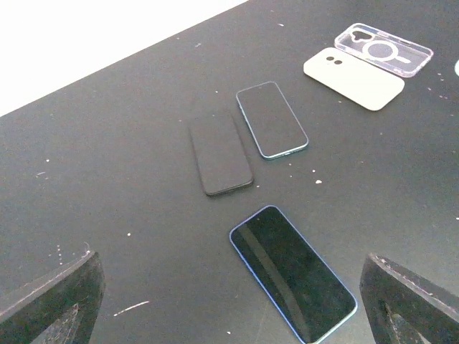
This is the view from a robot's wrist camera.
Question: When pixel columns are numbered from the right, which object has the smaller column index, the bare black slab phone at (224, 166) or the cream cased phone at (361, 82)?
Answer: The cream cased phone.

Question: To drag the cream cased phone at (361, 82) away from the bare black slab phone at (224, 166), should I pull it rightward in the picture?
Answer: Yes.

